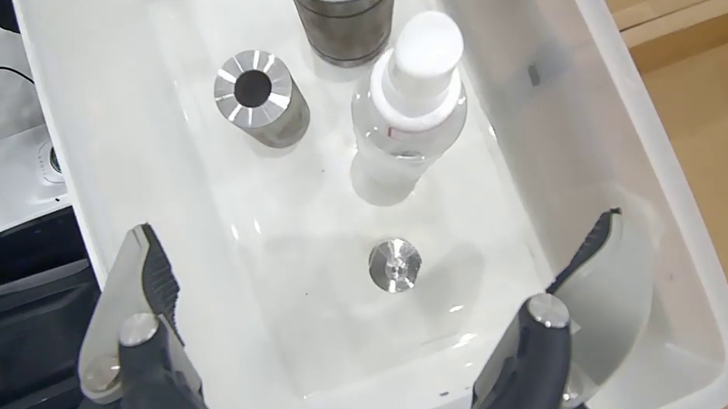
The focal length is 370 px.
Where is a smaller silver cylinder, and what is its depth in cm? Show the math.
Position in the image: (257, 95)
Edges: (243, 129), (286, 65)
Span in pixels = sqrt((286 - 243)^2 + (129 - 65)^2) = 77 px
Actual span: about 3.6 cm
Depth = focal length * actual span / span in pixels = 370 * 3.6 / 77 = 17.3 cm
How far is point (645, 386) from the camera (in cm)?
13.0
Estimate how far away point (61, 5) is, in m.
0.151
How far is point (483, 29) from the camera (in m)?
0.192
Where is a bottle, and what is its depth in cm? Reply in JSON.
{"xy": [408, 114], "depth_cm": 10.1}
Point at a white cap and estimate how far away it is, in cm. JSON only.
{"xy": [415, 80], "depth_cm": 8.3}
